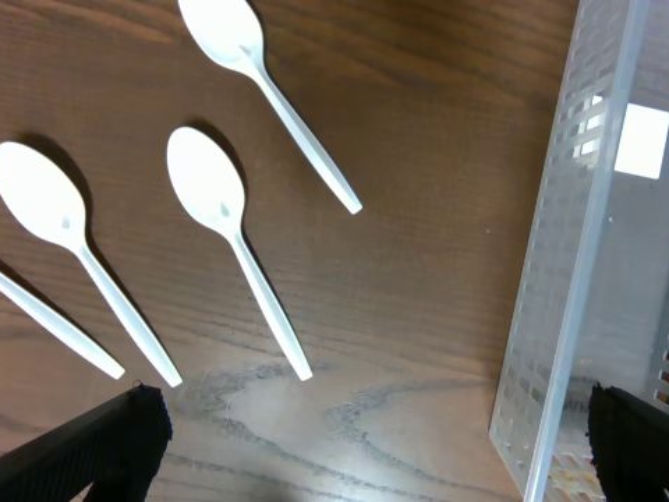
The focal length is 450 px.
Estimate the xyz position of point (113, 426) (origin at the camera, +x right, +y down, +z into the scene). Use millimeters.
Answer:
(-38, 30, 82)

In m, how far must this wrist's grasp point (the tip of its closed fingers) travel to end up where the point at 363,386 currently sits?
0.203

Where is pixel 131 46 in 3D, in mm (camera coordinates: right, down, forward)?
(-119, -121, 277)

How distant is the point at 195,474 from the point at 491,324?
0.696 ft

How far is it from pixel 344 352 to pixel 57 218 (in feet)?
0.617

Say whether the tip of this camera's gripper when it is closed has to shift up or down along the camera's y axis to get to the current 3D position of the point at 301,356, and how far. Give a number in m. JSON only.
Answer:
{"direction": "down", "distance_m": 0.033}

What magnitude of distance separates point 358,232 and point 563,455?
203 mm

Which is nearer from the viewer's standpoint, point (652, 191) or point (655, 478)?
point (655, 478)

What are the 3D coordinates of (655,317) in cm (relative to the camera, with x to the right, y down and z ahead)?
(21.8, 4.5, 28.8)

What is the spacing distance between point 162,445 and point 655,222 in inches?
12.52

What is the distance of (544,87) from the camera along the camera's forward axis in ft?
0.921

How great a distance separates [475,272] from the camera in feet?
0.943

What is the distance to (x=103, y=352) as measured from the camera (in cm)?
28.7

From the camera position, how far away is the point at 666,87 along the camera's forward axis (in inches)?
10.99

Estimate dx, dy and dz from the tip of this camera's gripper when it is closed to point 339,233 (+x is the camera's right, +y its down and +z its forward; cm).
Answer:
(-0.3, -4.5, 19.0)

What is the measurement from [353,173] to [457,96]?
0.082 metres

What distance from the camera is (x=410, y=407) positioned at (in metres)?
0.292

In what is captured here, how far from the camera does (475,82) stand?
0.280 metres

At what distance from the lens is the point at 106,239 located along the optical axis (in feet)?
0.929

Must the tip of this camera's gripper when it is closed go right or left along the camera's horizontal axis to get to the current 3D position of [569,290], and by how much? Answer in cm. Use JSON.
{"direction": "right", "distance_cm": 10.3}

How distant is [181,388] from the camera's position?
28.9 centimetres

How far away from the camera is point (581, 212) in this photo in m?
0.208

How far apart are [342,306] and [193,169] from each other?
12.2cm
